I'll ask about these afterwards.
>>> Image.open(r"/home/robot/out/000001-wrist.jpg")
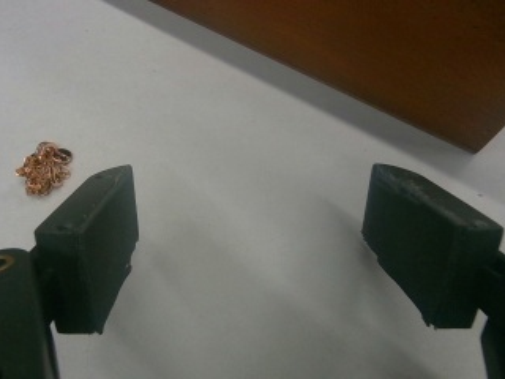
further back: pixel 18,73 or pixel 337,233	pixel 18,73
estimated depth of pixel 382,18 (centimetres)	11.0
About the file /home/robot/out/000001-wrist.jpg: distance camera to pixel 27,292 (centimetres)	5.3
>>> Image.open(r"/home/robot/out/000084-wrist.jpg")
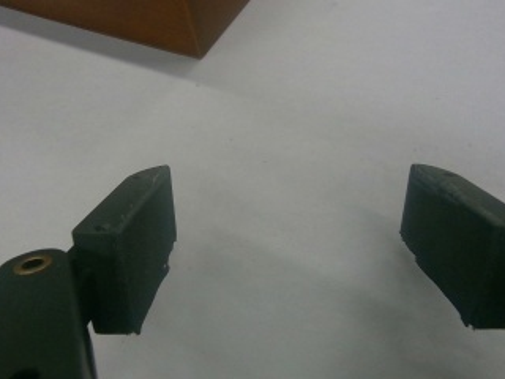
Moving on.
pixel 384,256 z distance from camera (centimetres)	10.8
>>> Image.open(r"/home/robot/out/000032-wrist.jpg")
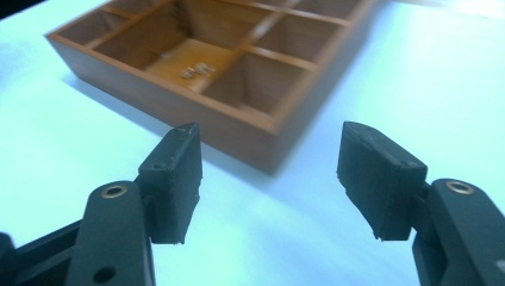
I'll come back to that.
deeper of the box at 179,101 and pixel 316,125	pixel 316,125
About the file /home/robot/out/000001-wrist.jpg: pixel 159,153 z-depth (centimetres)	12.7
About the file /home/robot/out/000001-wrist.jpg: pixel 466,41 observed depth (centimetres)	10.1
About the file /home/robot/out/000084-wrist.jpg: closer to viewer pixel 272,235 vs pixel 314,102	pixel 272,235
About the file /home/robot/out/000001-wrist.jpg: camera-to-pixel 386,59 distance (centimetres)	11.9
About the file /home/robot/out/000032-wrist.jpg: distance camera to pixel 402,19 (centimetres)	29.4
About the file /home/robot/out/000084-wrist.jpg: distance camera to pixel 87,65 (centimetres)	16.7
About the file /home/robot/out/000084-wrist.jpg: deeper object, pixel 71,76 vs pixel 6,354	pixel 71,76
